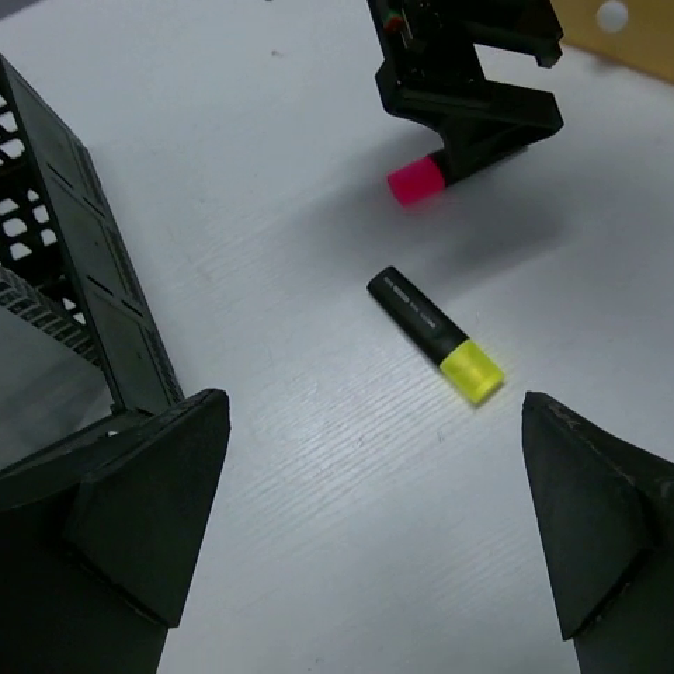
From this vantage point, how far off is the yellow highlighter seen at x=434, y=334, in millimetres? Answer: Maybe 344 millimetres.
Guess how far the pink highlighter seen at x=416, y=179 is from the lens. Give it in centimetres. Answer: Somewhere near 37.7 centimetres.
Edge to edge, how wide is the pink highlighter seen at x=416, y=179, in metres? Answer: The pink highlighter seen at x=416, y=179: about 0.037 metres.
